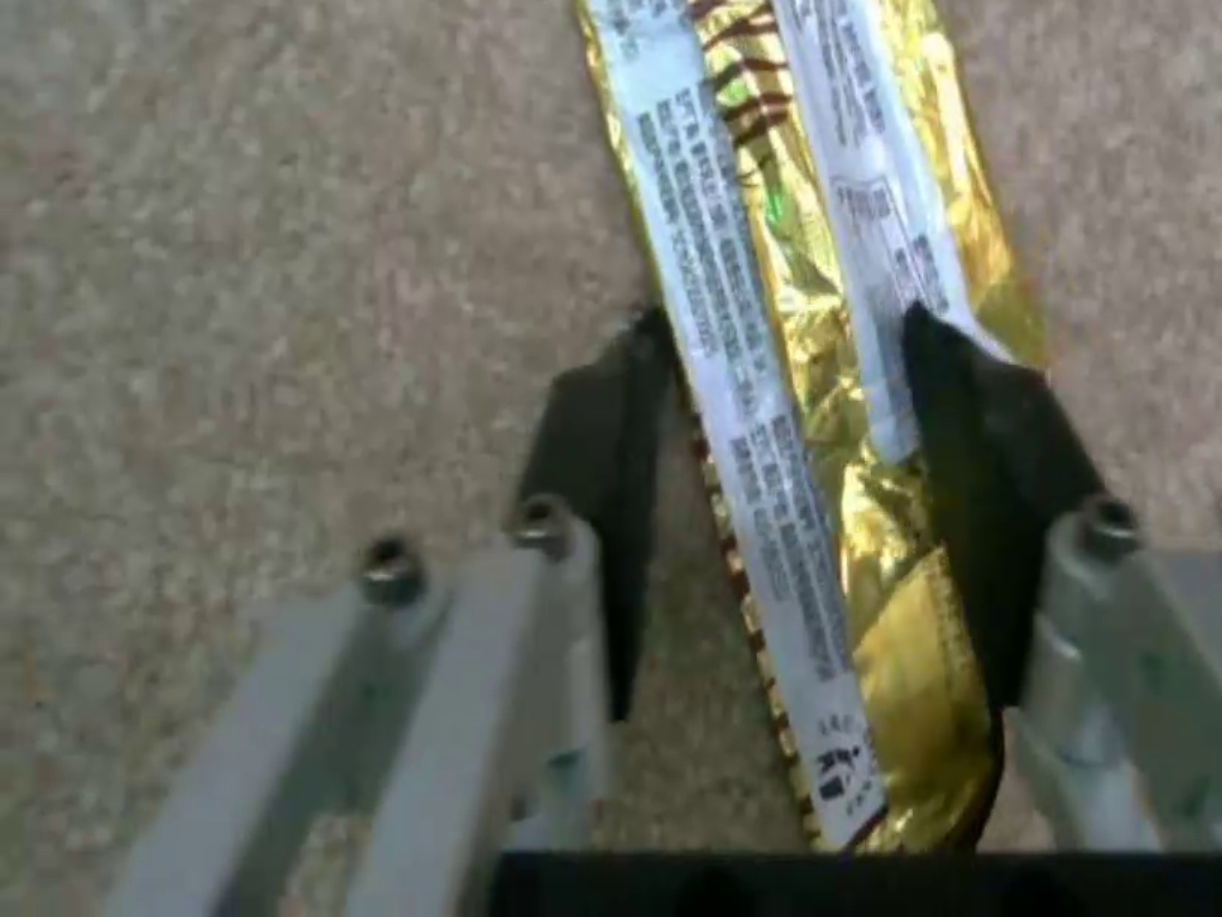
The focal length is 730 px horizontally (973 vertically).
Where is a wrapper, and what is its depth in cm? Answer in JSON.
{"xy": [767, 48], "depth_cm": 12.0}
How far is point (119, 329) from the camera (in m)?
0.100
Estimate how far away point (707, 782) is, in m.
0.116
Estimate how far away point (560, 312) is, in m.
0.117
